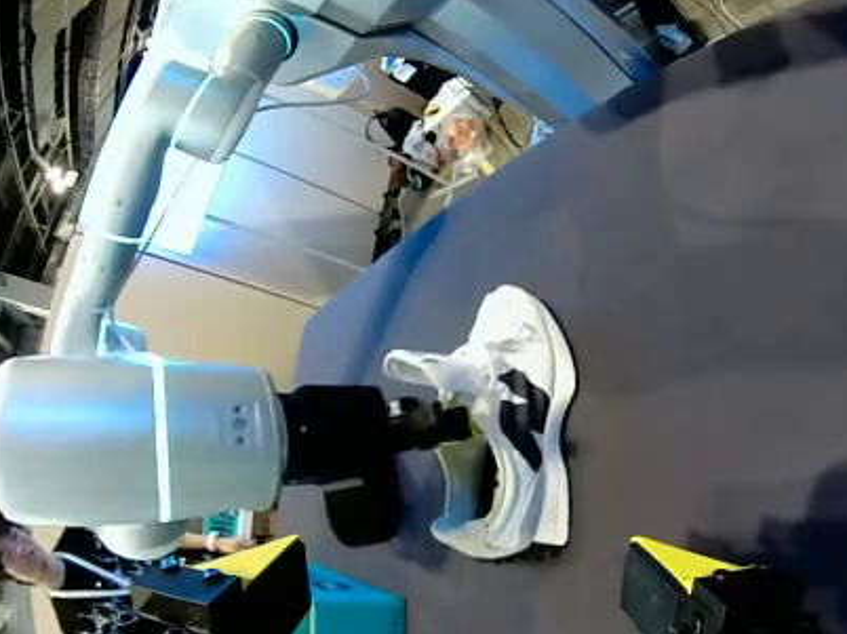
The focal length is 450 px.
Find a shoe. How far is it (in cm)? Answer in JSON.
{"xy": [510, 375], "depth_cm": 41.5}
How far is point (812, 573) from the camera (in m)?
0.22
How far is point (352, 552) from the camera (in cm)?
71.8
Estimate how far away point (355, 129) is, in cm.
272.1
